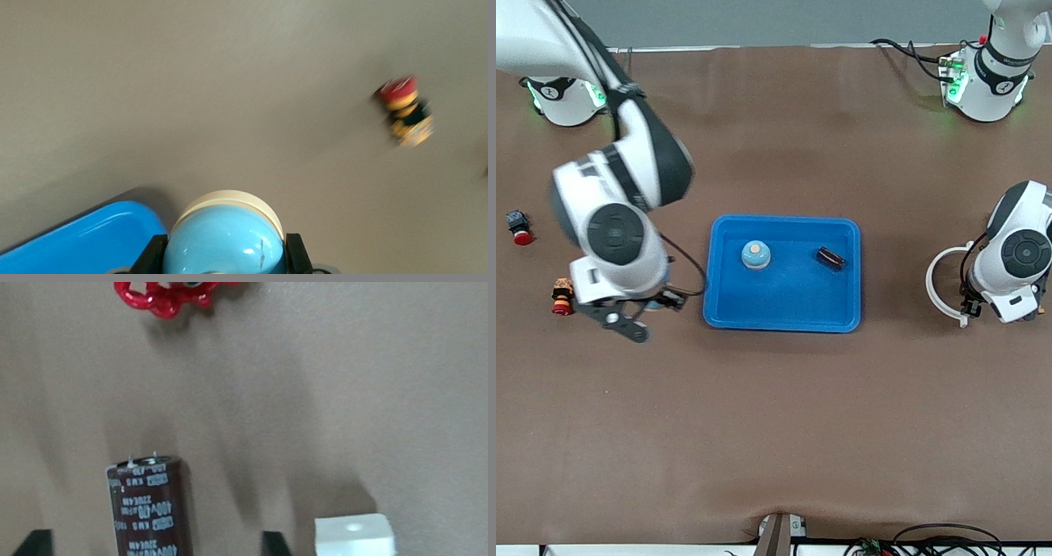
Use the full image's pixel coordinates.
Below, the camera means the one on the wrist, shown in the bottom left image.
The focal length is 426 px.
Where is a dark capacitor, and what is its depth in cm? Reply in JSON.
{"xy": [148, 521], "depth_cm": 15.4}
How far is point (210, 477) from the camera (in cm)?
17.5
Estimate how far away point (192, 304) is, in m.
0.171
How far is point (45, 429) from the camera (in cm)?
19.1
